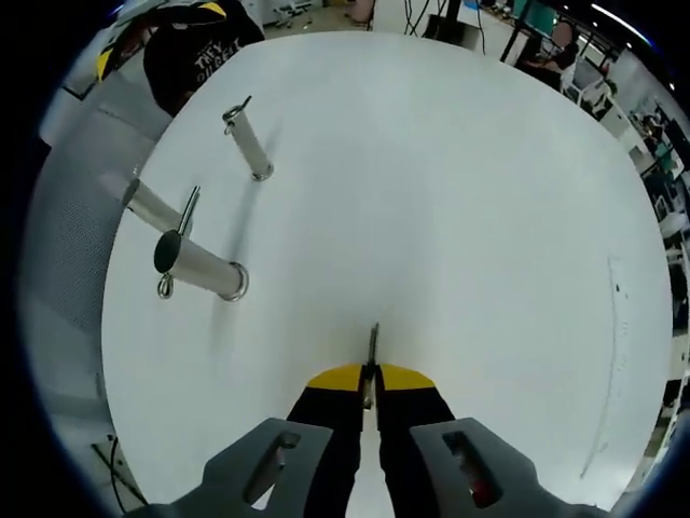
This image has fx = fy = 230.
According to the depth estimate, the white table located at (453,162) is 6.5 inches from the camera.
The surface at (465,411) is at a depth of 4.5 inches.
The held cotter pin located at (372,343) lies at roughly 5.0 inches from the camera.
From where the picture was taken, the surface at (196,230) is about 5.8 inches away.
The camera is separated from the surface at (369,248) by 5.7 inches.
